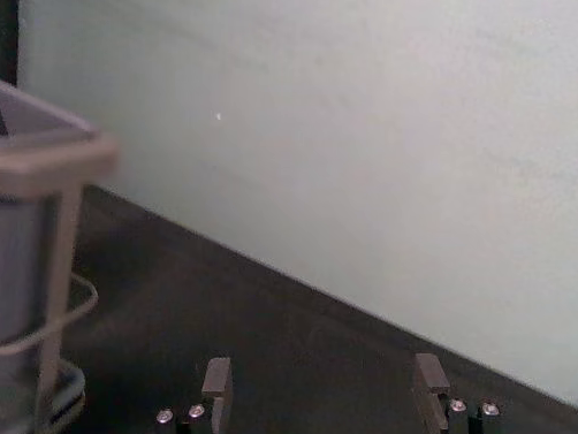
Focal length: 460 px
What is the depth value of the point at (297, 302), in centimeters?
Maybe 42.4 cm.
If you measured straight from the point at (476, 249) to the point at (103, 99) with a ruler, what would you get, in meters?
About 0.689 m.
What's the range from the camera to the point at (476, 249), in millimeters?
Approximately 701 mm.
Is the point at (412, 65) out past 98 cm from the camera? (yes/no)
no
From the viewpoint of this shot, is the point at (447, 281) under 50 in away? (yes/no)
yes
